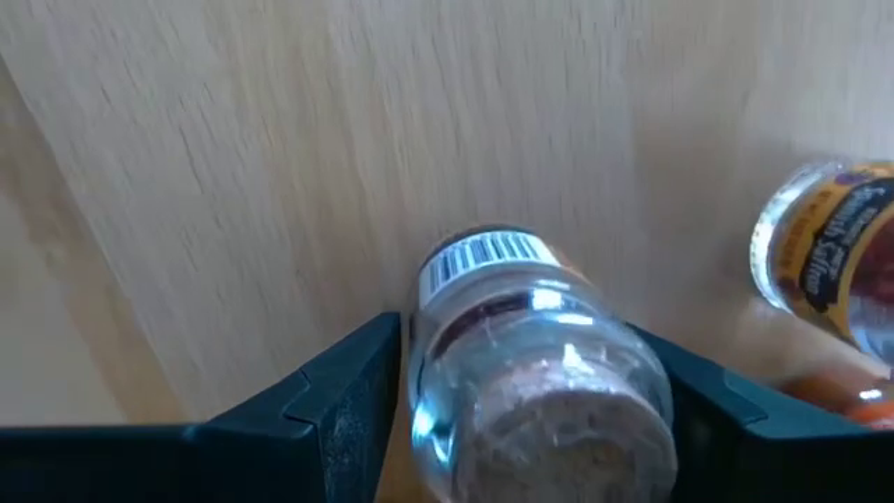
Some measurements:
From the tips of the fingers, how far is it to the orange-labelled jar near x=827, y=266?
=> 70 millimeters
